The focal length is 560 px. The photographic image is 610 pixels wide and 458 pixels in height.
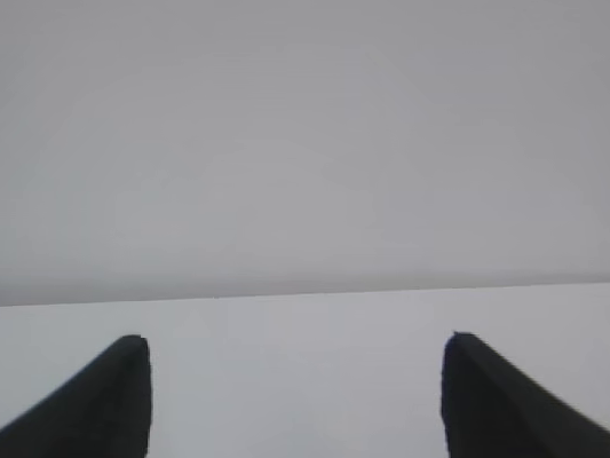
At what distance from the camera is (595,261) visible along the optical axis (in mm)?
616

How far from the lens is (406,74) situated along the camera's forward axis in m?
0.437

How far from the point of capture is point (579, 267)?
0.613 m

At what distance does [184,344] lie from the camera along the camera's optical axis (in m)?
0.418

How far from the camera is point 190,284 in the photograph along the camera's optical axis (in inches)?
19.11

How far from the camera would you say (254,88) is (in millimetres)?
407

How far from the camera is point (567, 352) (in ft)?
1.658

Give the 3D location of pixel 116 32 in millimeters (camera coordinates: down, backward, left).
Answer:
(-126, -360, 121)

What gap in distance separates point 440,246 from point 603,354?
16.8 cm

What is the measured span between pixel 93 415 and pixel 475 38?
16.74 inches

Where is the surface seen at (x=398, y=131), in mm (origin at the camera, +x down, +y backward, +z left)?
(-80, -462, -76)

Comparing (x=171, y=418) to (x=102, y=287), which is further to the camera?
(x=102, y=287)

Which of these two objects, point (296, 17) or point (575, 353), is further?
point (575, 353)

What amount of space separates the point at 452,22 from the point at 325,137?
0.126 meters

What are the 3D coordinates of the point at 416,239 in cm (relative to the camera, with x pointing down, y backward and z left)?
(1.0, -53.0, -10.4)

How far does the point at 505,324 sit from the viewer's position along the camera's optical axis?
1.727ft

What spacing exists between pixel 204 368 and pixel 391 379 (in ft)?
0.461

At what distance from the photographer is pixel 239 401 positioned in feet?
1.239

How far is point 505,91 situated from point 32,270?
0.405 metres

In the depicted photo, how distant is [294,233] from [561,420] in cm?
40.7
